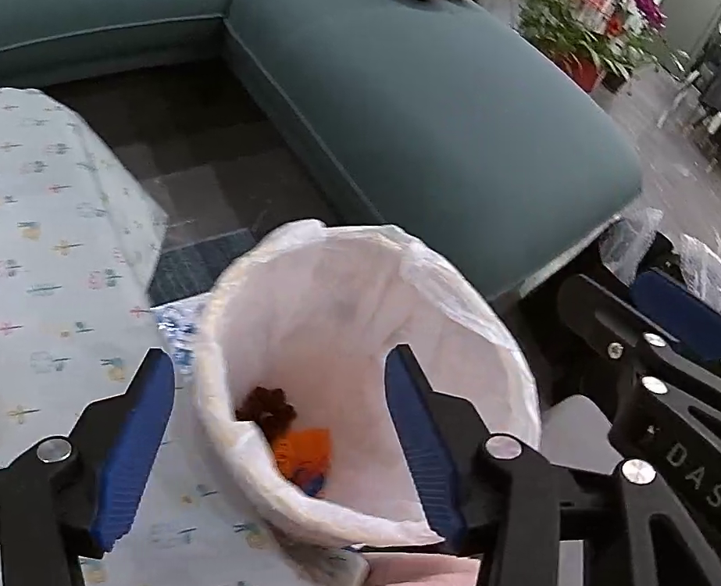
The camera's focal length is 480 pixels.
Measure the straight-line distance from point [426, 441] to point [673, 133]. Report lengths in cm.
~400.8 cm

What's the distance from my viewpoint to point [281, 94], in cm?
75.4 cm from the camera.

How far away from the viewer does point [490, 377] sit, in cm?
Depth: 39.2 cm.

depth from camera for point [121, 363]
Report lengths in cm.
Roughly 28.6 cm from the viewpoint.

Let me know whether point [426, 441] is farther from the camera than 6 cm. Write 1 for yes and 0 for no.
1

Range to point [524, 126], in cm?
It's roughly 75.6 cm from the lens.

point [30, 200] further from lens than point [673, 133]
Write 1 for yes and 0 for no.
0

